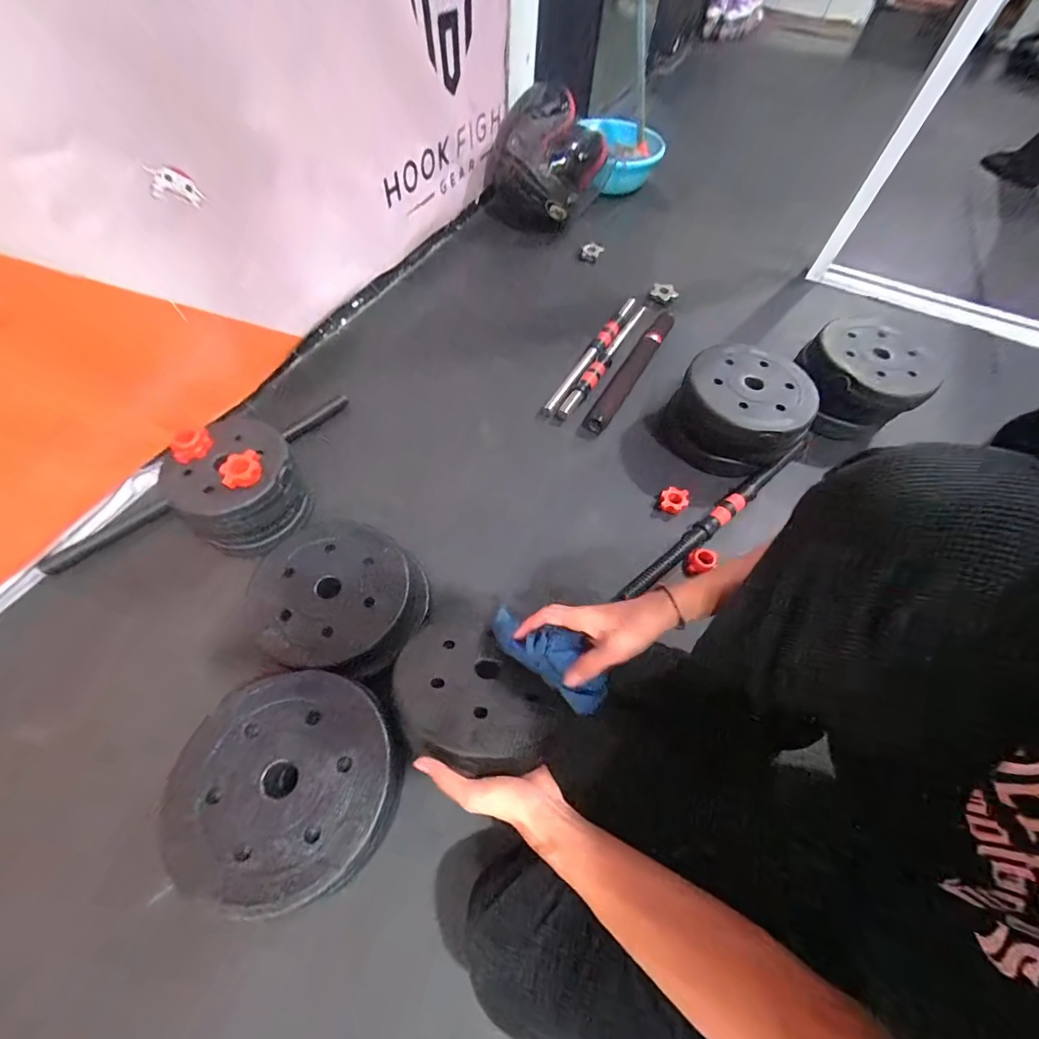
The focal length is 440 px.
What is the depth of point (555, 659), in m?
0.483
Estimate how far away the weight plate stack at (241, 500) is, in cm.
63.6
